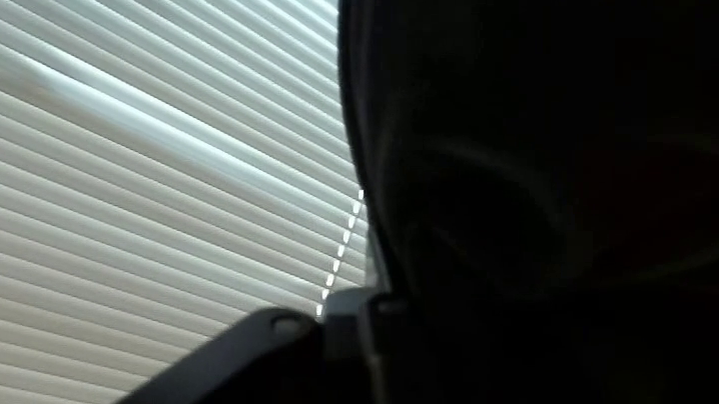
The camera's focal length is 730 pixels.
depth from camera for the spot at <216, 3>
0.737 m.
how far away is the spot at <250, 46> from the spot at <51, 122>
0.228 m.
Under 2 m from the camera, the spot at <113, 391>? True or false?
True.
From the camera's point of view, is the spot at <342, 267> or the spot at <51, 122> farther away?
The spot at <342, 267>.
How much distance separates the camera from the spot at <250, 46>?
0.772 m.
